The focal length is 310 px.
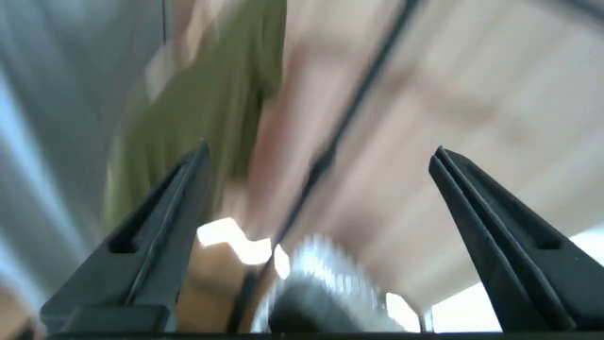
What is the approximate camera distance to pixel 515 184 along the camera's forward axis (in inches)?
29.82

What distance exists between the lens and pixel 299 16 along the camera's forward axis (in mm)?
620

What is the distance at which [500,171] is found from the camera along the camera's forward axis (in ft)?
2.457
